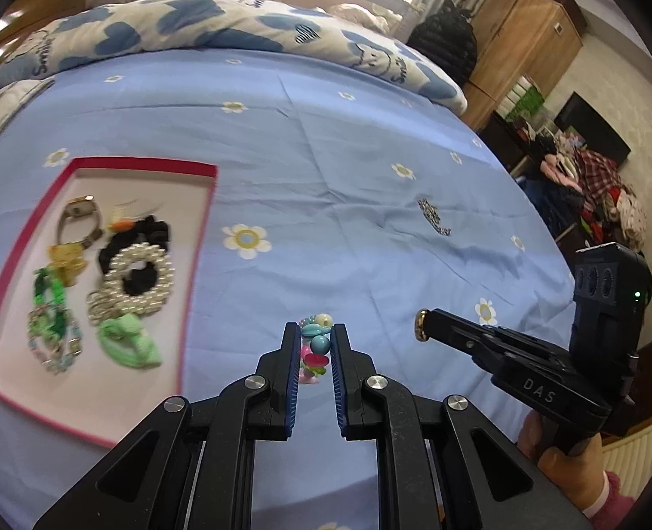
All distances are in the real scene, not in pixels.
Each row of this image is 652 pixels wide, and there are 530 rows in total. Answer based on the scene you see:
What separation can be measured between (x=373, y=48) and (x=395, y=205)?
80.5 cm

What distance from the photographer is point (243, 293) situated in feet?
0.740

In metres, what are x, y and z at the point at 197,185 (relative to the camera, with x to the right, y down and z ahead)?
(-0.150, -0.094, 0.277)

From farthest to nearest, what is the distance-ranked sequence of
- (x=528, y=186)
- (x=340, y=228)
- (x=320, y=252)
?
1. (x=528, y=186)
2. (x=340, y=228)
3. (x=320, y=252)

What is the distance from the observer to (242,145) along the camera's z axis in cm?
34.1

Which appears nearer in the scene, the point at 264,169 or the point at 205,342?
the point at 205,342

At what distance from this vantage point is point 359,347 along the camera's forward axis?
234 millimetres

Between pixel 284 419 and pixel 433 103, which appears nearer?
pixel 284 419

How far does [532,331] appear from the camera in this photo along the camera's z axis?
333 mm

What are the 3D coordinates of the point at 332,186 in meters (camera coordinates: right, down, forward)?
(0.010, -0.108, 0.356)

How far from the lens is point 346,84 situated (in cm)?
67.0

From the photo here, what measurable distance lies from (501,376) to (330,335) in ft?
0.330

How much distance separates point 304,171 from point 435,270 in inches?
8.85

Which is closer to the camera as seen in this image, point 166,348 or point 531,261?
point 166,348

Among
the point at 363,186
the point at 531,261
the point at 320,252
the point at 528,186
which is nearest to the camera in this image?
the point at 320,252

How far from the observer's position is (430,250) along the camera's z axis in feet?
1.168

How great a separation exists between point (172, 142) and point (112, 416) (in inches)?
13.48

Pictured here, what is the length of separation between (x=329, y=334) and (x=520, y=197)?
3.001ft

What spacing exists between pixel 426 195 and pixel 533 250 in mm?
372

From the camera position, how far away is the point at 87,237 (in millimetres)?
178

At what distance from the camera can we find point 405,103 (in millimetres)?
789

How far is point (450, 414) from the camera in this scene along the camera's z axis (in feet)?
0.207

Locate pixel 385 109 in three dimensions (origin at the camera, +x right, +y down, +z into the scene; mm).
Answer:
(177, -446, 654)
